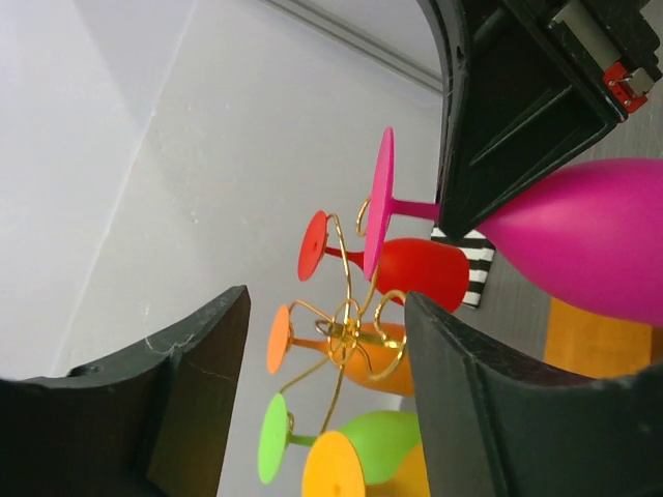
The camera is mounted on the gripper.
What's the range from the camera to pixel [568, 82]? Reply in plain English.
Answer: About 154 millimeters from the camera.
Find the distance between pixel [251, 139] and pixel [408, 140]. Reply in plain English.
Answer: That's roughly 338 millimeters.
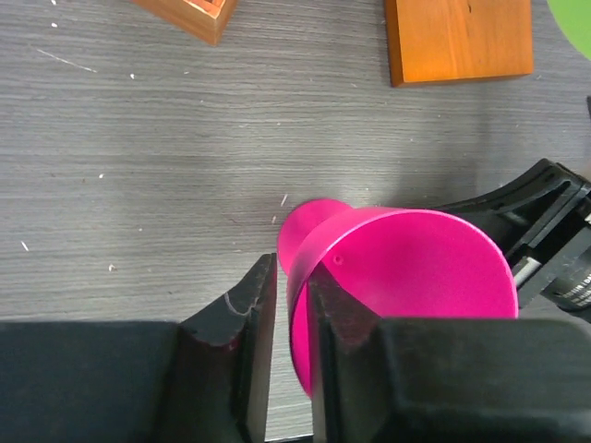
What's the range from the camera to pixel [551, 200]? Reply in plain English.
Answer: About 220 millimeters from the camera.
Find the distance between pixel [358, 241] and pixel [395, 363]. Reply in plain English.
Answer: That's roughly 159 millimeters.
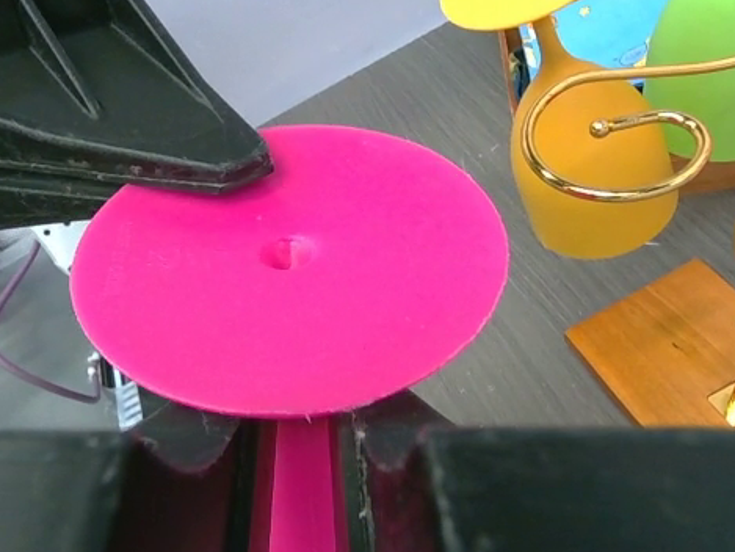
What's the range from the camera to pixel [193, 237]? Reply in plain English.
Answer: About 105 millimeters from the camera.
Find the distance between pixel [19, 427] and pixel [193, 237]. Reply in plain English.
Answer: That's roughly 662 millimeters.
